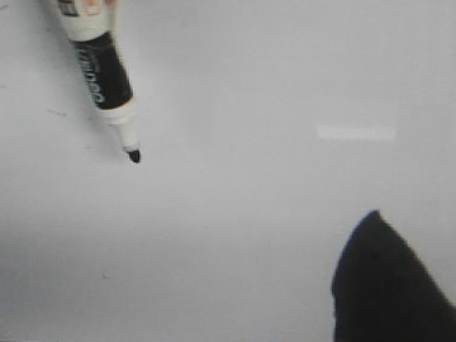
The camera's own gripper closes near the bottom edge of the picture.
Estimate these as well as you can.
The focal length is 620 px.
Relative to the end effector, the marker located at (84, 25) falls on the left.
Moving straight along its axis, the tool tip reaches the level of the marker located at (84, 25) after 10 cm.
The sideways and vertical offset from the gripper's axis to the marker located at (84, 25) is 2 cm to the left and 4 cm up.
